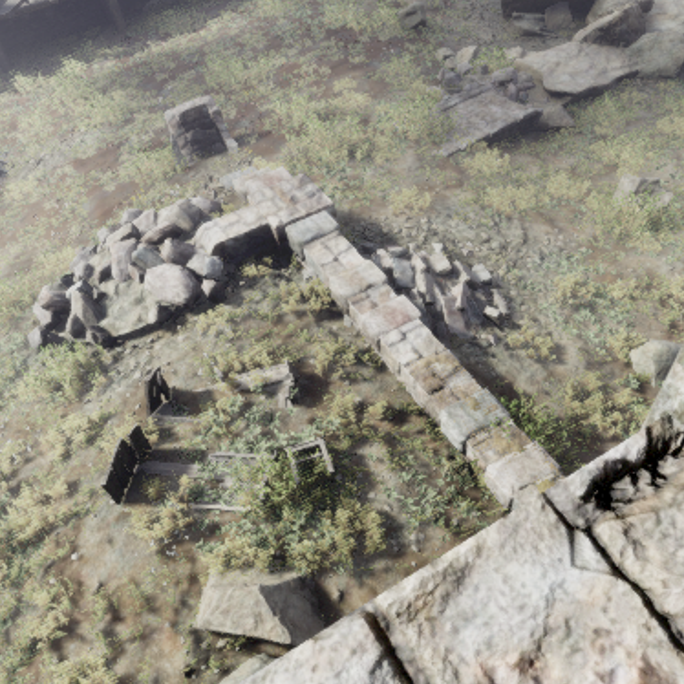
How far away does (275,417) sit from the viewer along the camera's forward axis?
9241mm

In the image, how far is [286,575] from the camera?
286 inches

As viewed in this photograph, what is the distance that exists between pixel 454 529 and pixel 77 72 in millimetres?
23455

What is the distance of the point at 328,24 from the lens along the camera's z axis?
21889 millimetres

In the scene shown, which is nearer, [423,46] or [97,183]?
[97,183]

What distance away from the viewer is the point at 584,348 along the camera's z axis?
10.7m

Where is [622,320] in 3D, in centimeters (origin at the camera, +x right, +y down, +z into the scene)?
(549, -36, 1120)

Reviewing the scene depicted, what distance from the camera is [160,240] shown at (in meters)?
12.5

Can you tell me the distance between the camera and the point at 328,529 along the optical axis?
25.3 feet

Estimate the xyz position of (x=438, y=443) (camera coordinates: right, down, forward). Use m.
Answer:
(1.48, 1.58, 8.69)

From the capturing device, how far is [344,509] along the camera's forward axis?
26.3 feet

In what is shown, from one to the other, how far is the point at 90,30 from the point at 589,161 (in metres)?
21.8

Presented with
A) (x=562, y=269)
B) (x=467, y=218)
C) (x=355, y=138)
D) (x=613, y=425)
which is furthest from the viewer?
(x=355, y=138)

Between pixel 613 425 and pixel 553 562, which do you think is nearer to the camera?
pixel 553 562

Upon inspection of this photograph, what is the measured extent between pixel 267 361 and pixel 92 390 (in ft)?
11.0

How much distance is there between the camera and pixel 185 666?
6.68m

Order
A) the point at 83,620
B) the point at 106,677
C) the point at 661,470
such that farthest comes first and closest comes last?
the point at 83,620 > the point at 106,677 > the point at 661,470

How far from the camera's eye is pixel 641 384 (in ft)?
32.5

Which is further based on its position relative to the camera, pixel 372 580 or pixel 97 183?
pixel 97 183

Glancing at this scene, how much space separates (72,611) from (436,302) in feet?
24.7

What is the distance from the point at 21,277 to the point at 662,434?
1493 centimetres

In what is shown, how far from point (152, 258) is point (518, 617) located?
38.6ft

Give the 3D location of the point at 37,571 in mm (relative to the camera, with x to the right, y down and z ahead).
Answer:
(-4204, 3226, 8076)
